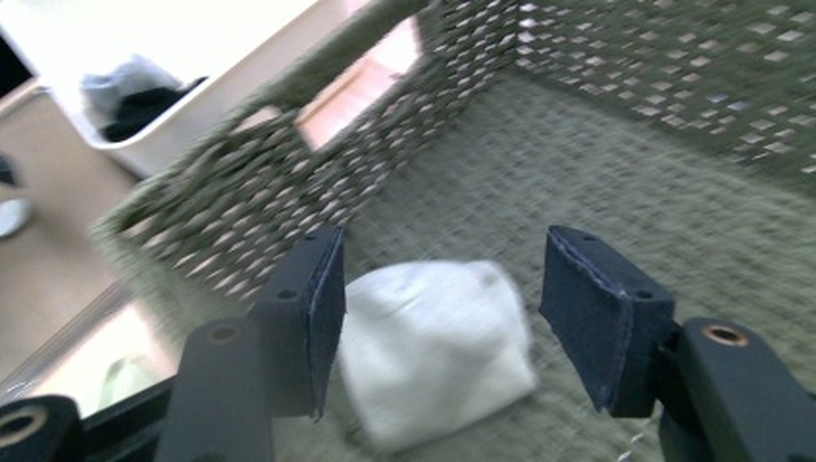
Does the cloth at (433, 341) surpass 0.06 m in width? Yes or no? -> Yes.
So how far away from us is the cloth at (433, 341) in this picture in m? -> From the lens, the cloth at (433, 341) is about 0.188 m away.
